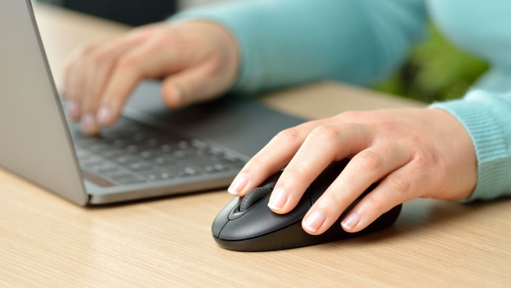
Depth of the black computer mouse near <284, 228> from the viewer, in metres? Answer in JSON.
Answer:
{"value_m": 0.542}
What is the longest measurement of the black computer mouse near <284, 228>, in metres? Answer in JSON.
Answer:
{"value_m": 0.103}
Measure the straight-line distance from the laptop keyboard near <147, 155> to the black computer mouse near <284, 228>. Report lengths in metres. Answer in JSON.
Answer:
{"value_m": 0.162}
